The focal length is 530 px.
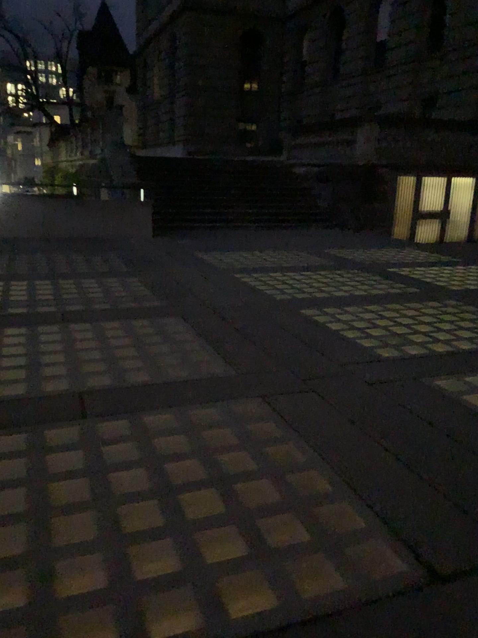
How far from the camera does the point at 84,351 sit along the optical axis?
420 centimetres

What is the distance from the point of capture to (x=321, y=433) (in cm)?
306

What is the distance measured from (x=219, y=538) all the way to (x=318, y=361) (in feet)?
7.56

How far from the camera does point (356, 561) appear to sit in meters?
2.05

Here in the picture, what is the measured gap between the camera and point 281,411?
3.33 metres

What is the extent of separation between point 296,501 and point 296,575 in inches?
18.5

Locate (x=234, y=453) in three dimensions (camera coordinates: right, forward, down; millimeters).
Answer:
(-21, 2785, 743)

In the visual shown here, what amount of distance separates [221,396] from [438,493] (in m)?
1.48

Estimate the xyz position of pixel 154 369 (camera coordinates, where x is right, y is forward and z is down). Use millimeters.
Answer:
(-618, 3922, 420)

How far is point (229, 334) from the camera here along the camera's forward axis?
15.8 ft

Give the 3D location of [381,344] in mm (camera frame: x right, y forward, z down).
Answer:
(1284, 4766, 287)

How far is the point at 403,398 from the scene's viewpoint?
141 inches

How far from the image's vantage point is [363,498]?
2.45 m

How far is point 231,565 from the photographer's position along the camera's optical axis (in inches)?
78.7

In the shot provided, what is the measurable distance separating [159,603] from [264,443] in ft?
3.93

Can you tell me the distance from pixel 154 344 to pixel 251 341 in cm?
84

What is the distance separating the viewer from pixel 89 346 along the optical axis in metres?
4.31
